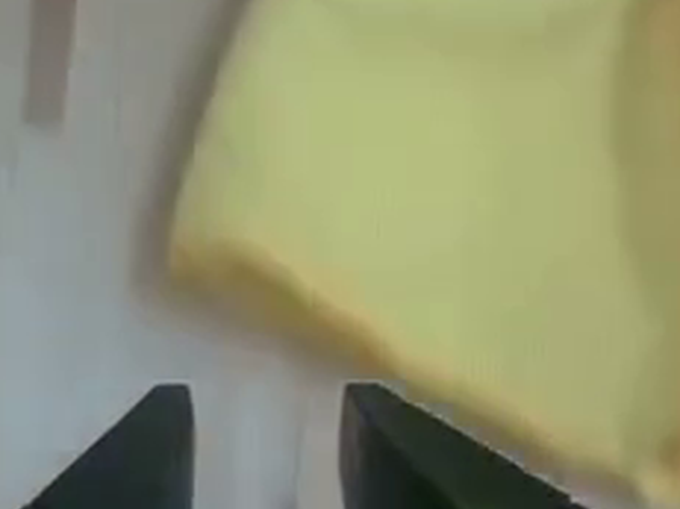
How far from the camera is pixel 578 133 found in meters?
0.272

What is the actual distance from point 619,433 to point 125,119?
149mm

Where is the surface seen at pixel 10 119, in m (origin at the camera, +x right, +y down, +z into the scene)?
(-0.067, -0.027, 0.186)

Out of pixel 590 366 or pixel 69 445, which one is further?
pixel 590 366

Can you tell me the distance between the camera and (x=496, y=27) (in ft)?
0.850

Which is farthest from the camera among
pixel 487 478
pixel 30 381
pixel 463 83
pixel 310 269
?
pixel 463 83

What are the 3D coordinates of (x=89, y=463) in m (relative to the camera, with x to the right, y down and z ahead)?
(-0.021, 0.018, 0.080)

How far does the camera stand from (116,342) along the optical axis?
0.188 metres

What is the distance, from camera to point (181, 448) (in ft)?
0.287

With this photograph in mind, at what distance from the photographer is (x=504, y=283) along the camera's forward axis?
0.814 ft

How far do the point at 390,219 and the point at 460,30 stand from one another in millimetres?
56

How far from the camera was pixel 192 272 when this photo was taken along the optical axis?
19.9 centimetres

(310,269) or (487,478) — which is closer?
(487,478)

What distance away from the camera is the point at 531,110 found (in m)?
0.264

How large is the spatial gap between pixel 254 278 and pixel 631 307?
0.117 m

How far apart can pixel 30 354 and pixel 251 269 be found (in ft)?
0.161

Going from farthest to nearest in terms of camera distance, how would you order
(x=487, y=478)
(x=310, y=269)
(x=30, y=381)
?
(x=310, y=269), (x=30, y=381), (x=487, y=478)

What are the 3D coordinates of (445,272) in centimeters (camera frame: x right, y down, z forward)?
(2.4, 0.4, 23.9)

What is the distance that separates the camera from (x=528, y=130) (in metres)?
0.262

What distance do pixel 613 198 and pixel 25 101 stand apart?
0.535ft

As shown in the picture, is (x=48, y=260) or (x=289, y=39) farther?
(x=289, y=39)

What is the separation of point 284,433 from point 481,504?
13.0cm

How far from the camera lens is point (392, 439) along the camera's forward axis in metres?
0.091
